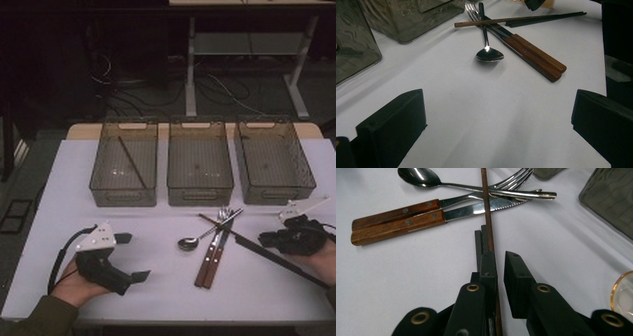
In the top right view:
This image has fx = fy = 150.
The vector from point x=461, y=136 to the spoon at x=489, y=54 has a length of 11.3 centimetres.
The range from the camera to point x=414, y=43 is 21.0 centimetres.
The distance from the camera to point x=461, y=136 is 13.2 centimetres.
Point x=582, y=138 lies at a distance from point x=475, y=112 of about 10.7 centimetres.
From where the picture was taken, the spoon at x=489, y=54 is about 20.1 centimetres away.
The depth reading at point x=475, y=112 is 15.0 centimetres.
